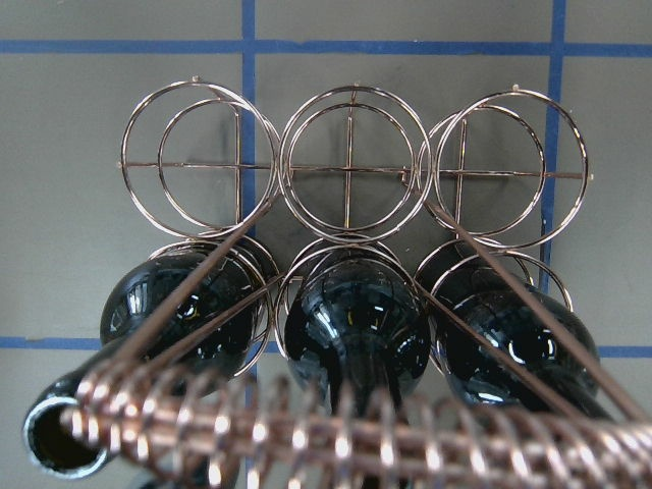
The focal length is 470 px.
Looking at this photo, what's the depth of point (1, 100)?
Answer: 36.9 centimeters or so.
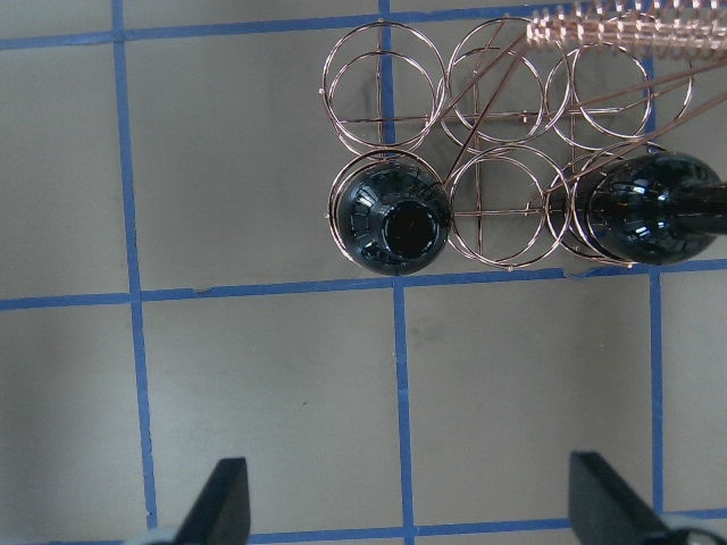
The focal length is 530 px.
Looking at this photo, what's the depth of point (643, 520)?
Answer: 11.0 centimeters or so.
